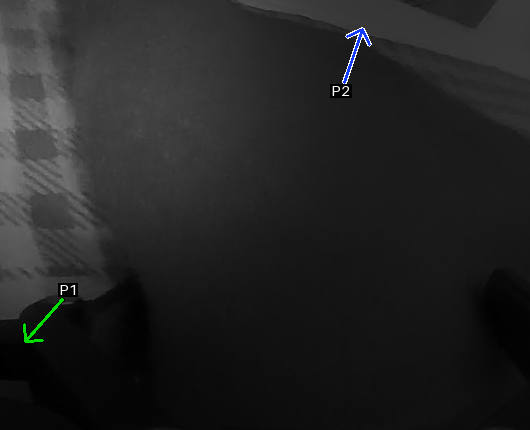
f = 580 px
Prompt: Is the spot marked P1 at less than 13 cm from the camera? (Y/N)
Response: Y

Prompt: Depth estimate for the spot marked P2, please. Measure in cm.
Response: ~35.4 cm

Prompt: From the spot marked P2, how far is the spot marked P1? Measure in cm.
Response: ~31.6 cm

